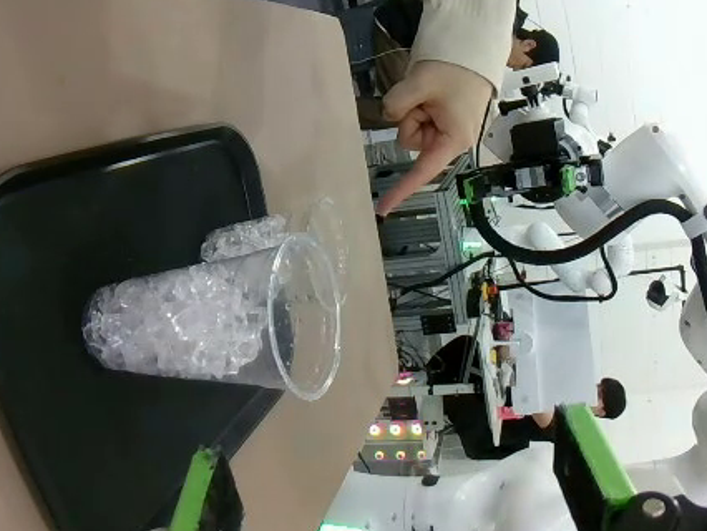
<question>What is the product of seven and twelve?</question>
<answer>Eighty-four</answer>
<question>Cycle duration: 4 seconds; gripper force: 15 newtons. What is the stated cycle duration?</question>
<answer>4 seconds</answer>
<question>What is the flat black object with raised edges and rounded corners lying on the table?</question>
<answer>A black tray</answer>
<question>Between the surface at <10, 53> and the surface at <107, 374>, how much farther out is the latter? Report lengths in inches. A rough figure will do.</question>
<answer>3</answer>
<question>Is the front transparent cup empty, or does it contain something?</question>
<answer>The front cup is not empty, as it is mostly filled with clear, ice-like pieces.</answer>
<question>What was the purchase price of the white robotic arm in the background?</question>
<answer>The purchase price of the robotic arm cannot be determined from the photo.</answer>
